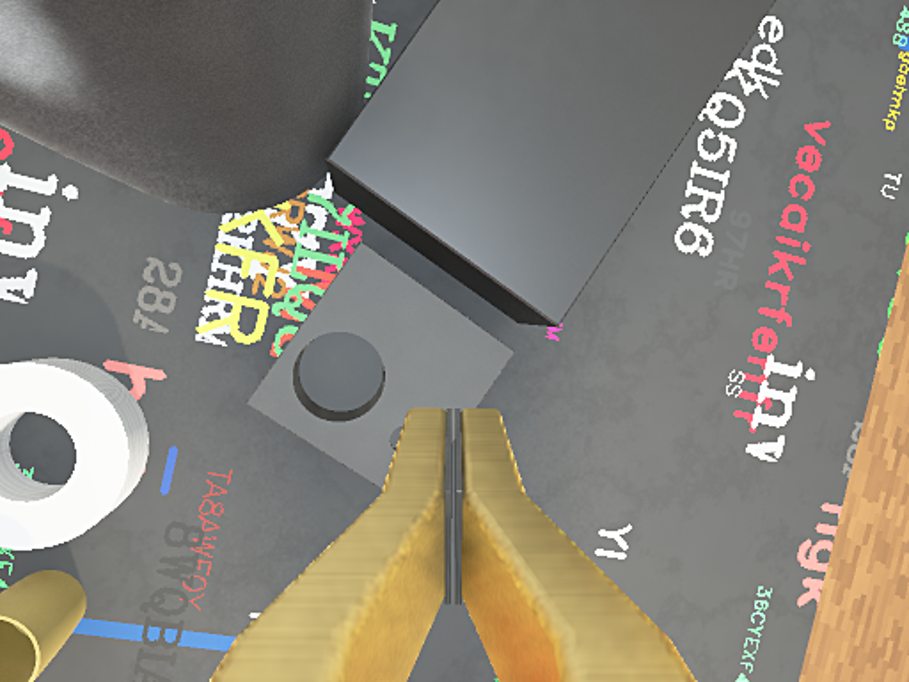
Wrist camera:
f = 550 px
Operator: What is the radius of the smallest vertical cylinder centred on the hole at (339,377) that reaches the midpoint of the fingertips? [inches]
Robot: 1 inch
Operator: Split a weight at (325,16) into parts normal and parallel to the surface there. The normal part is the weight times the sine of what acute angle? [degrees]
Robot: 0°
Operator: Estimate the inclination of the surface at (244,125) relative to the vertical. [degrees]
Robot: 0°
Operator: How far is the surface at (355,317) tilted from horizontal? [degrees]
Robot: 0°
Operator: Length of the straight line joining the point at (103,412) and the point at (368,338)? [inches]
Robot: 4 inches
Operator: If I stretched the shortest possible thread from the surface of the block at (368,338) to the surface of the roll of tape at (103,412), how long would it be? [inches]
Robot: 2 inches
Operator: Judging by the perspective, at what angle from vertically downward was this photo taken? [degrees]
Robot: 10°
